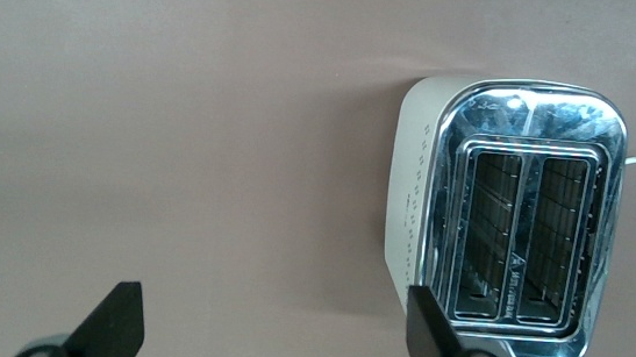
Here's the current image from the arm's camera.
What is the distance that the fingertips are from the toaster @ (x=506, y=178)? Roughly is fine. around 26 centimetres
